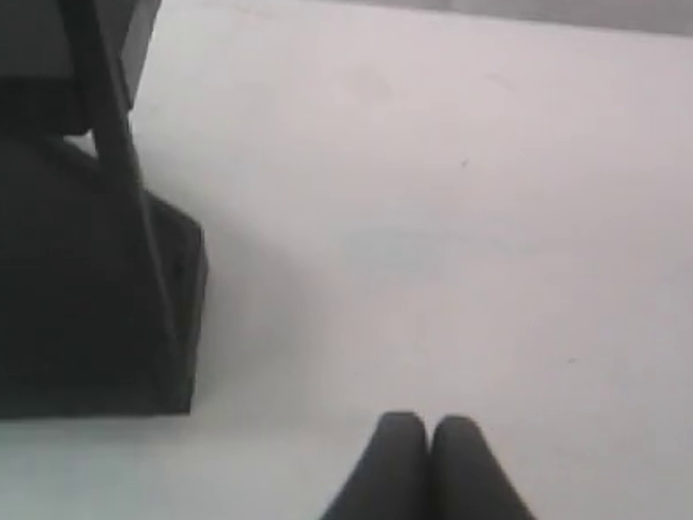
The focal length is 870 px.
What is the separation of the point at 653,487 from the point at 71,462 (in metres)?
0.24

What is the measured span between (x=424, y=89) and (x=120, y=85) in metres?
0.32

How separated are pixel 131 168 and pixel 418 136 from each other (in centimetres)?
26.4

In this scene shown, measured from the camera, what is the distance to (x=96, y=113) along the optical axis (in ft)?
0.89

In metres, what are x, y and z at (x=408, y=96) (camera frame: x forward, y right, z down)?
(0.559, 0.040, -0.106)

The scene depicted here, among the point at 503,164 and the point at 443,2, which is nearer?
the point at 503,164

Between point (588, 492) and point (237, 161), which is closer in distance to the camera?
point (588, 492)

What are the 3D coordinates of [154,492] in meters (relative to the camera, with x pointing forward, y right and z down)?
(0.366, -0.077, 0.095)

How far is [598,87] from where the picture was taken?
1.858ft

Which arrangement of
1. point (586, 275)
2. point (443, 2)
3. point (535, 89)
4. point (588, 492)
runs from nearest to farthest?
point (588, 492), point (586, 275), point (535, 89), point (443, 2)

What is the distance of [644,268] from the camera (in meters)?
0.45

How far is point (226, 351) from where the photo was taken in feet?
1.37

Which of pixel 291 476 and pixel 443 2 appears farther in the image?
pixel 443 2

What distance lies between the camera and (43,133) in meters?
0.28

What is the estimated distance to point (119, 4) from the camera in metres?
0.28

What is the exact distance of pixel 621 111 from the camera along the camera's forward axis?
546mm

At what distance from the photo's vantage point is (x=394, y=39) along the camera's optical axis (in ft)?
2.00

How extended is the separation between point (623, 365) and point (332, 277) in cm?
15.1

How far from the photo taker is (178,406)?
0.39 metres

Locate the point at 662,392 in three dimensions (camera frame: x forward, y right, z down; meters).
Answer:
(0.392, 0.146, 0.061)

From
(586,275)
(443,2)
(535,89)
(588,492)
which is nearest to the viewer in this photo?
(588,492)

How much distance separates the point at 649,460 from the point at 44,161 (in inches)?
13.69

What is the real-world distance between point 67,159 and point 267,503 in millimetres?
234
